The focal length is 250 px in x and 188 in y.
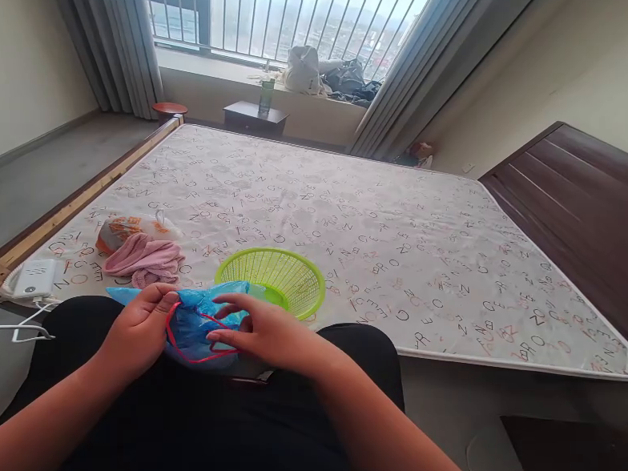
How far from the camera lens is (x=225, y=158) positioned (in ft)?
4.17

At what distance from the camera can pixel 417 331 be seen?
83.3 centimetres

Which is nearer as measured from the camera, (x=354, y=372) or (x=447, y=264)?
(x=354, y=372)

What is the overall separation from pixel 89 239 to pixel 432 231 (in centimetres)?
144.4

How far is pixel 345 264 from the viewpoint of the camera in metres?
0.96

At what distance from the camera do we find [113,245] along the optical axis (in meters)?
0.64

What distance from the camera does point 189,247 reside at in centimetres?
79.1

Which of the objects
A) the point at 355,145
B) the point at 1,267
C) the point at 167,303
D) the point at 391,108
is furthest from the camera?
the point at 355,145

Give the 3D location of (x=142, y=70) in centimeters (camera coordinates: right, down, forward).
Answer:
(-123.7, -158.8, 168.9)

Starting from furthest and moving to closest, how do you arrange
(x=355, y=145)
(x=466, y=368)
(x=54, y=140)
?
(x=355, y=145) > (x=54, y=140) > (x=466, y=368)

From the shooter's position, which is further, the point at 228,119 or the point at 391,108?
the point at 391,108

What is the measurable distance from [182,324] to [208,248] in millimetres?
598

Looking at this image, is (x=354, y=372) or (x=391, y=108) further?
(x=391, y=108)

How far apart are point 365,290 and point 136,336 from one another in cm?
77.1

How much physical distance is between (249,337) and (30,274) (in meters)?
0.73

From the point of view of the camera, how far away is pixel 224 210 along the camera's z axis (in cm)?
97.9

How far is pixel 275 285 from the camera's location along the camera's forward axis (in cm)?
73.4

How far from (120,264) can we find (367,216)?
104.6 centimetres

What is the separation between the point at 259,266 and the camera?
68.6 cm

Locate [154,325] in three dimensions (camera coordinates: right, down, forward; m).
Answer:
(-0.165, 0.125, 0.229)

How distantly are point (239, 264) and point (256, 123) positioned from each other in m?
1.75

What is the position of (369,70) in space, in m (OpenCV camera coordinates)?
(0.475, -1.955, 2.456)

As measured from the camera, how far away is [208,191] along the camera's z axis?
3.451ft
